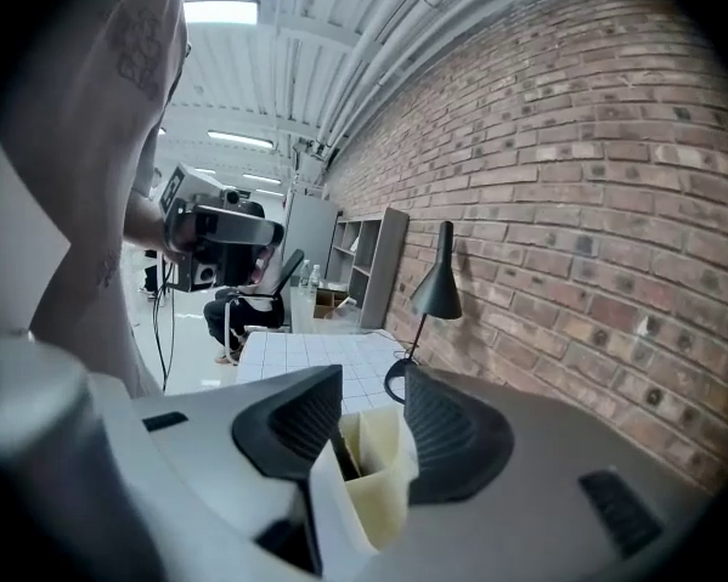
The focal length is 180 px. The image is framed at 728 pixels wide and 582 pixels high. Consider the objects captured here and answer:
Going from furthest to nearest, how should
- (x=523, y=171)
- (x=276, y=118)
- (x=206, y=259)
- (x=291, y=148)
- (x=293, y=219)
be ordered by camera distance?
1. (x=291, y=148)
2. (x=276, y=118)
3. (x=293, y=219)
4. (x=523, y=171)
5. (x=206, y=259)

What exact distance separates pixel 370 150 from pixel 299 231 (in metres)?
1.090

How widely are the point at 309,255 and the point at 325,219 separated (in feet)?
1.449

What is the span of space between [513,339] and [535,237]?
0.266m

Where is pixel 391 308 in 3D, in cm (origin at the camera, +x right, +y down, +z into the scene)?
(14.3, 8.8, 93.0)

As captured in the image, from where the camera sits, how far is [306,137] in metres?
2.588

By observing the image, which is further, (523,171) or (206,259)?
(523,171)

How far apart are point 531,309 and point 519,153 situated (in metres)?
0.447

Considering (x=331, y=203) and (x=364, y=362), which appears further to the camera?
(x=331, y=203)

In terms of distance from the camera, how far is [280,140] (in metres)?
3.030

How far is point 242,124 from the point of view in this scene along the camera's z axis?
2.104m

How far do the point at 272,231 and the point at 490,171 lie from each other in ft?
2.151

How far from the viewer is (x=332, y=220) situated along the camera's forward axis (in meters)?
1.935

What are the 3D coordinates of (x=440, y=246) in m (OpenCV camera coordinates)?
(0.226, -0.130, 0.501)

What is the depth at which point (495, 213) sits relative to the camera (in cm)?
44.4

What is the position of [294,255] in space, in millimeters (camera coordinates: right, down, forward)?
(-574, -287, 1436)

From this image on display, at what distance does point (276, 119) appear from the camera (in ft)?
7.280

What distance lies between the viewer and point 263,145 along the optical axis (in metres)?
2.566

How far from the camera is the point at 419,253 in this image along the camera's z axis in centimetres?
76.2

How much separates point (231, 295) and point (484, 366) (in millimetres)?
1473

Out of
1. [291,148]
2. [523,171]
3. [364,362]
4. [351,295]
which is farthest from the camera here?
[291,148]

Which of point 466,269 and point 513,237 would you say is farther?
point 466,269

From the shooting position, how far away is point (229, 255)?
0.199m
